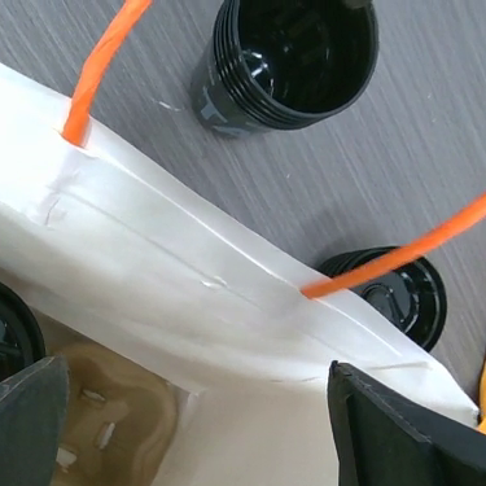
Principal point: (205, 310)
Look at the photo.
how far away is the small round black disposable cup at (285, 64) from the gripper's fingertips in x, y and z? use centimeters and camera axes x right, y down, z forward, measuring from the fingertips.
(5.8, -18.6, 19.5)
